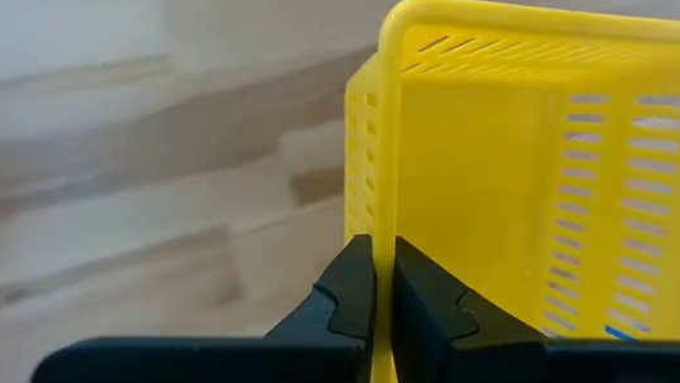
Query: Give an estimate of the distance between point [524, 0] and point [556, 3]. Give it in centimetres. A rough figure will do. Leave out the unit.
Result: 3
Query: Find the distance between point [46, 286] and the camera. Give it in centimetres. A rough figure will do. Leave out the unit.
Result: 22
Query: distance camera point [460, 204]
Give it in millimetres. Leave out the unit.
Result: 182
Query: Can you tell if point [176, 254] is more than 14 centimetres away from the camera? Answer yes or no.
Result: yes
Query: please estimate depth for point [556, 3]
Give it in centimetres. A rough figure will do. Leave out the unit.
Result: 30
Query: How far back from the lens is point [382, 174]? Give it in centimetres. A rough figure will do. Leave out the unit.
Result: 9
